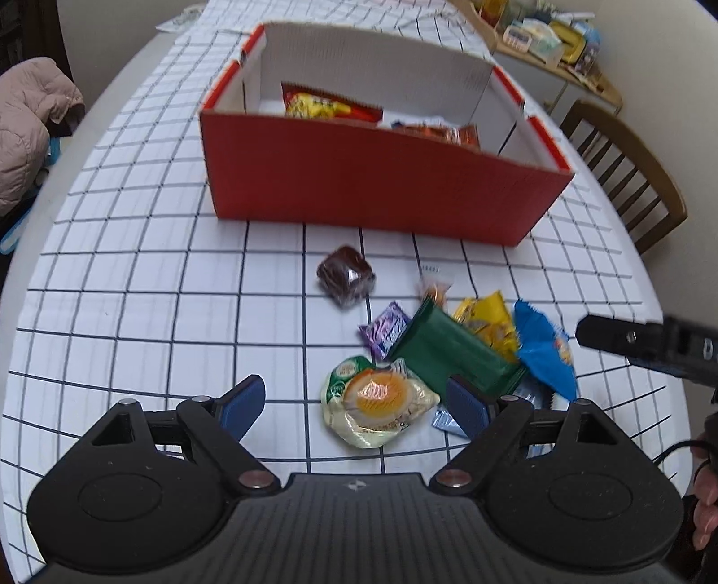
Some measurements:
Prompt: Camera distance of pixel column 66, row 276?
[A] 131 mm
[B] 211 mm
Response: [B]

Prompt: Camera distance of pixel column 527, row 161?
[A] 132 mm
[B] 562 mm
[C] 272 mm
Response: [C]

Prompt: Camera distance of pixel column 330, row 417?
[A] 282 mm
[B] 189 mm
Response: [B]

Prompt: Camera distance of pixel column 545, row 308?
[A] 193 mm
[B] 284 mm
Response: [B]

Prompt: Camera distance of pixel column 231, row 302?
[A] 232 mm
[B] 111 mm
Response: [A]

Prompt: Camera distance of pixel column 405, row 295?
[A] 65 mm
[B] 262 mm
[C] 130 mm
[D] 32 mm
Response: [B]

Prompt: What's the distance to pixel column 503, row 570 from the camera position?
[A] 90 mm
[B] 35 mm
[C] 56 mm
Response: [B]

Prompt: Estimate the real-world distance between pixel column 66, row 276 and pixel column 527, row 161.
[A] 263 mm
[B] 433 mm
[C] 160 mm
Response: [B]

